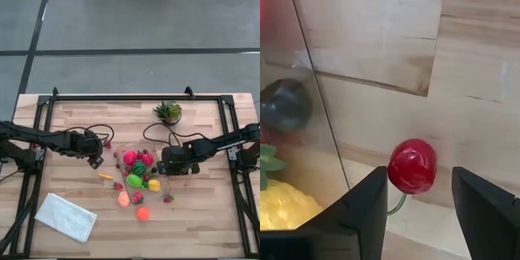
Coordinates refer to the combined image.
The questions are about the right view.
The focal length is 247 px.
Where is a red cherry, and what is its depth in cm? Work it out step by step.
Location: (413, 166)
Endpoints: (412, 139), (412, 194)
Size in the image = 194 − 139 = 55 px
Real size ≈ 2.4 cm
Depth = focal length × real size ÷ size in the image = 247 × 2.4 ÷ 55 = 10.8 cm
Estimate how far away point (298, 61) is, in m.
0.12
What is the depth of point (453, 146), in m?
0.11
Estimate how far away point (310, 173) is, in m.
0.15
